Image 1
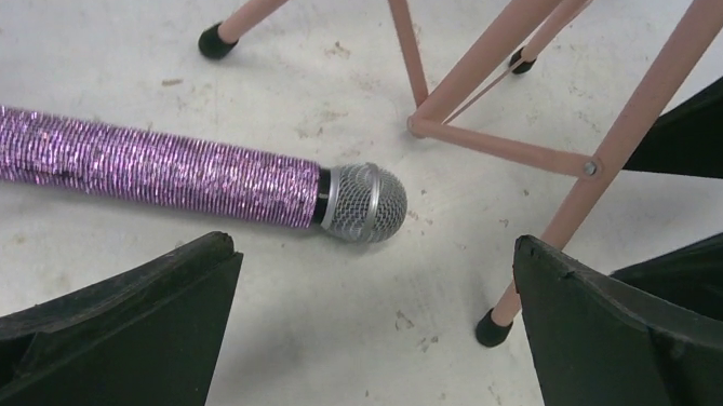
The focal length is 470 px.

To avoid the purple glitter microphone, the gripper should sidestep right.
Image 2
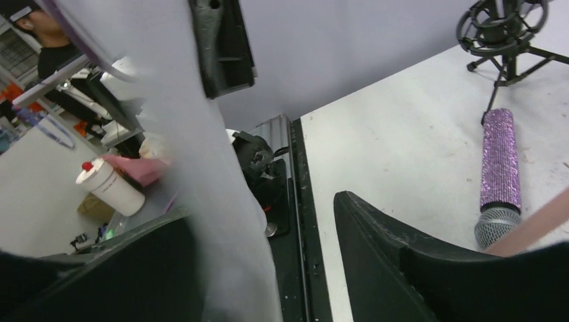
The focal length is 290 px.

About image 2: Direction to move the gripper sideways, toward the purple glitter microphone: right.
